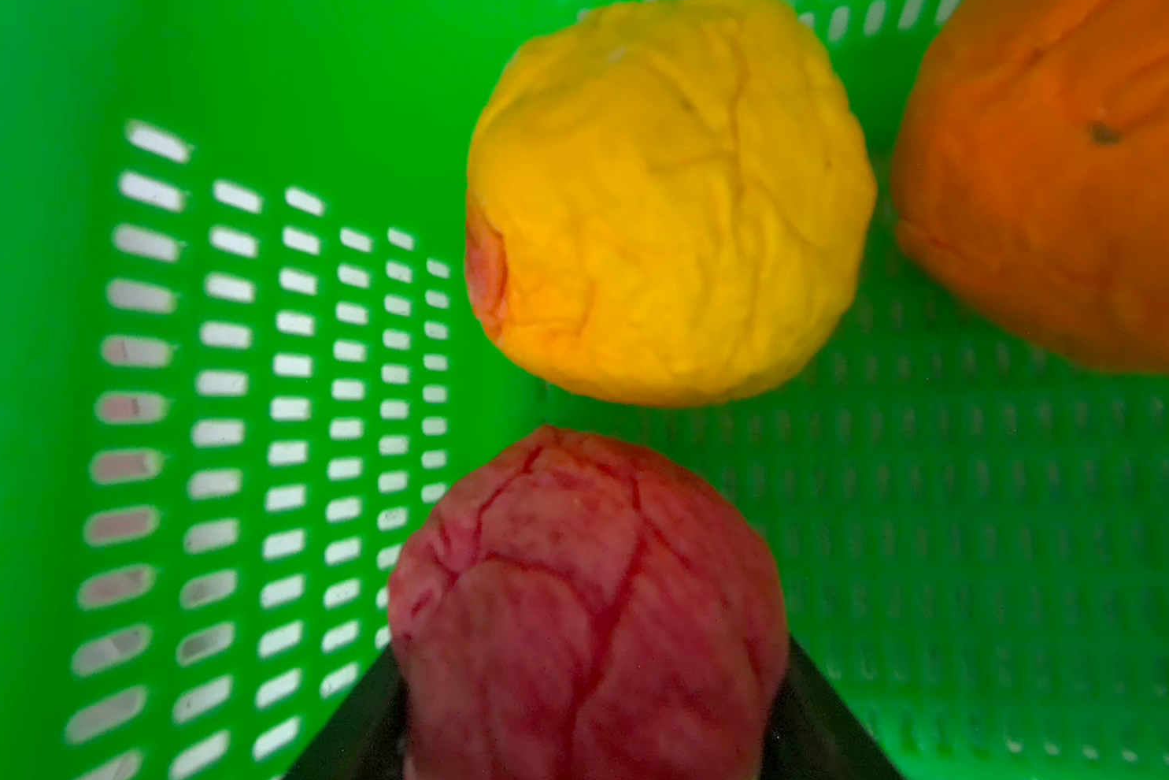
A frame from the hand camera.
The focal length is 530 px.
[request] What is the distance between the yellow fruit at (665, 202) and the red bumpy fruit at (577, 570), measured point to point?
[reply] 1.9 inches
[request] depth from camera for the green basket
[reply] 2.5 inches
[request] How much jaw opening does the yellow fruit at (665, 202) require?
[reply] 2.4 inches
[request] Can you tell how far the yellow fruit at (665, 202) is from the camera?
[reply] 2.7 inches
